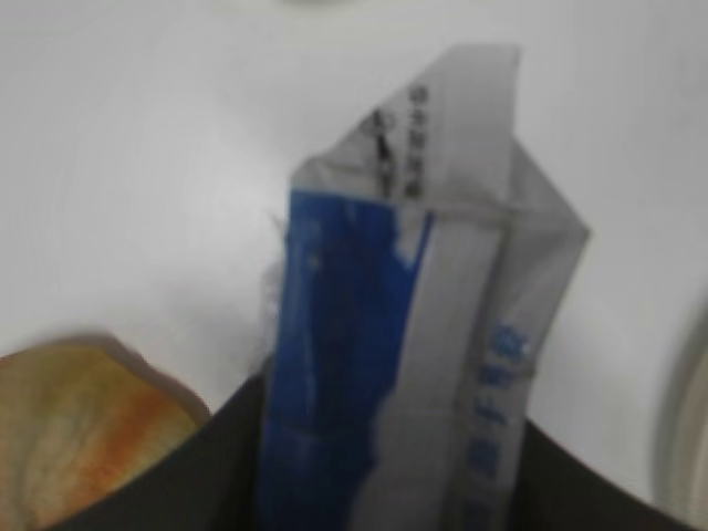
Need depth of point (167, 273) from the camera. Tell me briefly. Maybe 0.230 metres.
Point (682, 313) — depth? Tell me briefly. About 0.238 metres.
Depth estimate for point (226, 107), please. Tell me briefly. It's roughly 0.228 metres from the lens.
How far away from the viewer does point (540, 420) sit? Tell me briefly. It's about 0.241 metres away.
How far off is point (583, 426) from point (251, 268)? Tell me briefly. ~0.161 metres
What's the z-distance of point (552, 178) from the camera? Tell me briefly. Roughly 0.236 metres from the viewpoint.
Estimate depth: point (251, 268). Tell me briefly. It's 0.232 metres away.
